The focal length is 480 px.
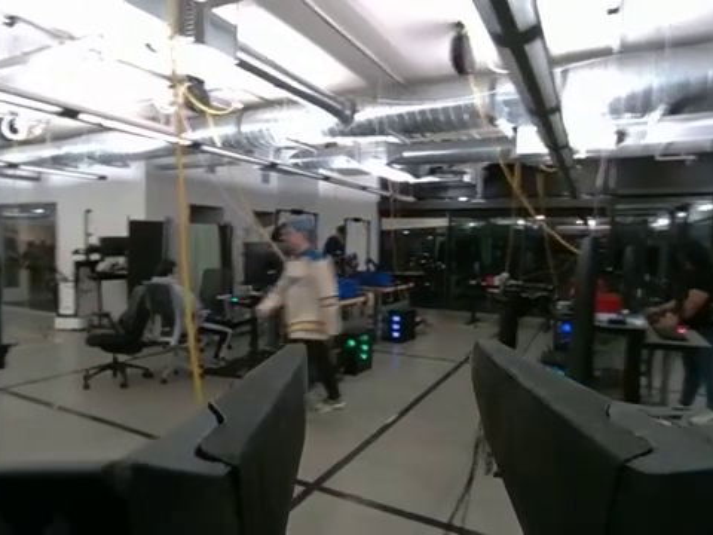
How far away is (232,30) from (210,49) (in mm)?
244

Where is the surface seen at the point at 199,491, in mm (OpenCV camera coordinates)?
(-16, 23, 49)

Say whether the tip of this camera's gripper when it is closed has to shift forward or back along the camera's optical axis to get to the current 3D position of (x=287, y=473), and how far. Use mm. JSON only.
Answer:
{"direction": "back", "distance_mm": 23}

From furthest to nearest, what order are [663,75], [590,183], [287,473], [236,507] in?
1. [590,183]
2. [663,75]
3. [287,473]
4. [236,507]

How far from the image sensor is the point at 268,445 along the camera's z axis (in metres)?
0.072

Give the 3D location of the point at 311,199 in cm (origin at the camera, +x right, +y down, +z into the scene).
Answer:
(-58.5, -86.3, 614.6)

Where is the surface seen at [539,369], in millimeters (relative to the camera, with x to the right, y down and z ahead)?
(33, 18, 88)

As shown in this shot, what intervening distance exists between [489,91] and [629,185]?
6.995 feet

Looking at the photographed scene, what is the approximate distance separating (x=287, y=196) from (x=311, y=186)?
33.0 cm

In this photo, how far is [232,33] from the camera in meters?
3.507

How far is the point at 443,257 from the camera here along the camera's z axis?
615.7cm

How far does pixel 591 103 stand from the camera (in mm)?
4327

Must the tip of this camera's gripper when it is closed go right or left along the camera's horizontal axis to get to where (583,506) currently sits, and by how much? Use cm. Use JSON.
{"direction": "right", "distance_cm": 2.4}

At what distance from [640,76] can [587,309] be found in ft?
12.645

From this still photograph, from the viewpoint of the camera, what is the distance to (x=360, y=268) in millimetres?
6191

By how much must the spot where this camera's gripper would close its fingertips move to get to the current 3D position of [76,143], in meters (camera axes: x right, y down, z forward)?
(-3.200, -1.434, 5.241)

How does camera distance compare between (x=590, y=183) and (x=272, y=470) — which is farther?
(x=590, y=183)

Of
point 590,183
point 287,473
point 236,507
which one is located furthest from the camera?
point 590,183

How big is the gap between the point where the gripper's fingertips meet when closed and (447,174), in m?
6.199

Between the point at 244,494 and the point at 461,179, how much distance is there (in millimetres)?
6237

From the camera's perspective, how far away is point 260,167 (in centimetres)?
603.6

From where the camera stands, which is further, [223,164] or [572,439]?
[223,164]

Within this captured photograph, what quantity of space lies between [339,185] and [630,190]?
3.406 m

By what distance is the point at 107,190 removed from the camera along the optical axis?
18.101 ft

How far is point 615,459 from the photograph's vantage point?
0.191ft

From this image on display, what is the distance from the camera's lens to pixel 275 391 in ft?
0.255
